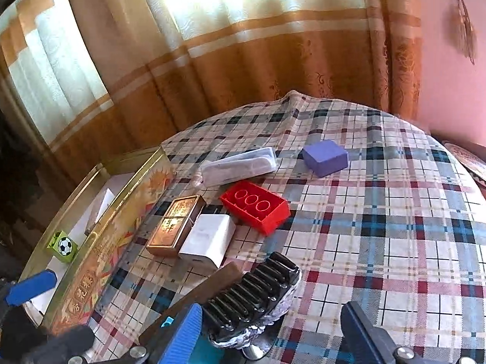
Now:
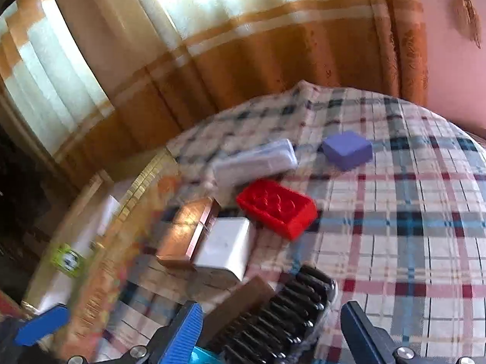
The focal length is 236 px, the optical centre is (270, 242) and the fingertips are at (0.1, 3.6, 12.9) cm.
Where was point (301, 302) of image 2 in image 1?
[268, 281]
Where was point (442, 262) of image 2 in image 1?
[400, 260]
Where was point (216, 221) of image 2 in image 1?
[201, 216]
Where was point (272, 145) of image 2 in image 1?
[256, 151]
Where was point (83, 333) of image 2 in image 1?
[73, 311]
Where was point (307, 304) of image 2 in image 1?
[273, 283]
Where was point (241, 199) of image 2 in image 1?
[224, 197]
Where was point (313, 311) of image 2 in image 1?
[277, 289]
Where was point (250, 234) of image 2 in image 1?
[230, 228]
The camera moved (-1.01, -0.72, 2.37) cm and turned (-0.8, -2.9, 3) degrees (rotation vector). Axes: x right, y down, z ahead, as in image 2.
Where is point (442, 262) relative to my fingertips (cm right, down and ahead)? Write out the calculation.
Same point in image 1: (400, 260)
Lens distortion: too large to triangulate
Depth by eye ≈ 12.7 cm
Right of the camera ≈ 11.5 cm
Down from the camera ≈ 1.3 cm
From the fingertips = (right, down, depth) - fingertips = (11.5, 1.3, 12.7) - (0.1, 3.6, 12.9) = (11.4, -2.3, -0.2) cm
Would the fingertips close on that exact spot? no
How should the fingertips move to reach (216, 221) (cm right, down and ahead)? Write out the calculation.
Same point in image 1: (201, 216)
Lens distortion: small
With the camera's turn undone = (201, 216) rotated by (0.8, 2.9, -3) degrees = (212, 216)
Shift in y = 216 - 221 = -5 px, too small to triangulate
Depth by eye ≈ 19.7 cm
Right of the camera = (x - centre x) × depth / focal length = (216 - 270) × 19.7 / 236 = -4.5 cm
Down from the camera = (y - centre y) × depth / focal length = (221 - 242) × 19.7 / 236 = -1.8 cm
From the fingertips = (right, down, depth) - fingertips = (-4.5, -1.8, 19.7) - (0.1, 3.6, 12.9) = (-4.6, -5.4, 6.8) cm
Would the fingertips close on that exact spot? no
